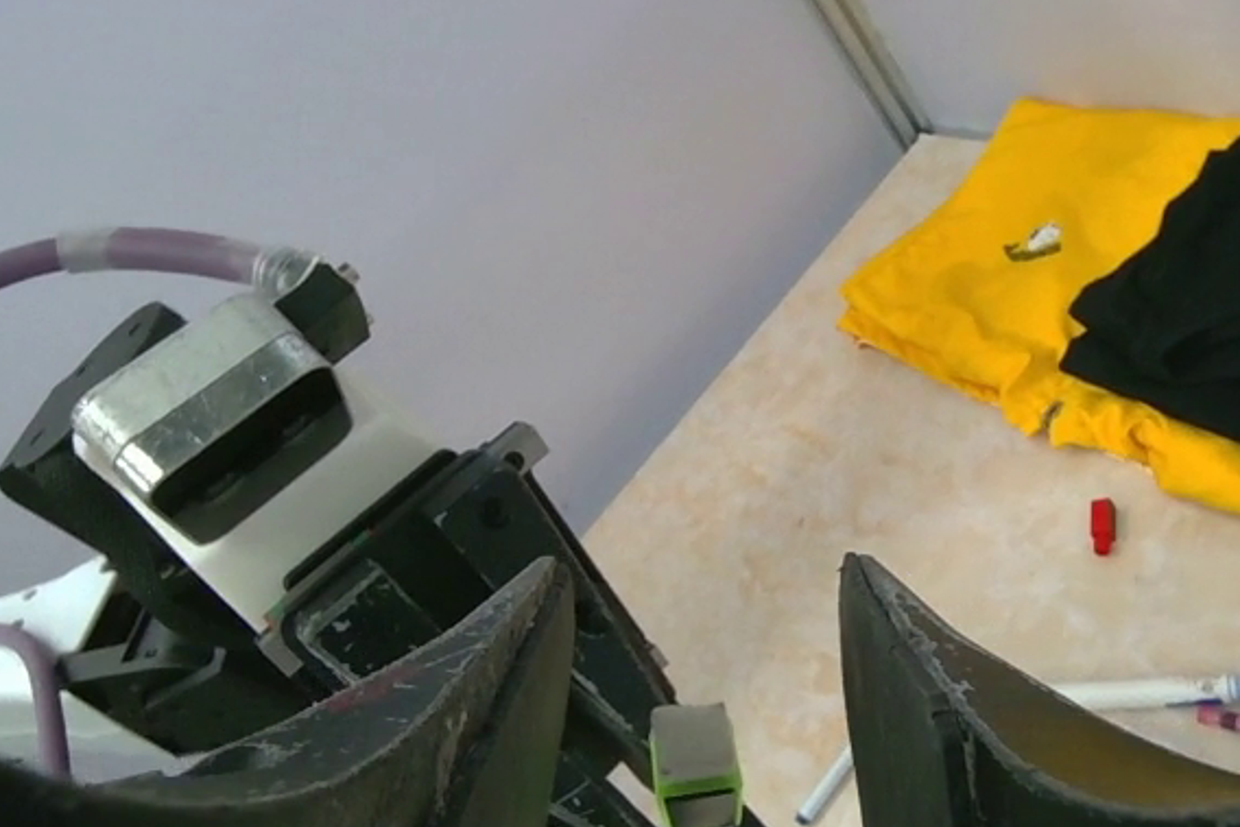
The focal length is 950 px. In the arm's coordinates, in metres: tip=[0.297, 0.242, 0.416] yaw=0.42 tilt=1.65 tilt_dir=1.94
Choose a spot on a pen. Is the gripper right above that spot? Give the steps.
Pen: pixel (1164, 692)
Going straight down, the gripper lands: below the image
Offset right in the image ~ 0.024 m
Offset up in the image ~ 0.164 m
Image right, in the arm's axes = (cos(yaw), sin(yaw)) = (cos(0.42), sin(0.42)) = (0.913, 0.408)
Image up, in the arm's axes = (-sin(yaw), cos(yaw)) = (-0.408, 0.913)
Move = offset right * image right + offset up * image up = 0.024 * (0.913, 0.408) + 0.164 * (-0.408, 0.913) = (-0.045, 0.160) m
New position = tip + move = (0.297, 0.242) + (-0.045, 0.160) = (0.252, 0.402) m
Length of the move = sqrt((-0.045)**2 + 0.160**2) = 0.166 m
Lined up (within 0.02 m)? 0.166 >= 0.02, so no
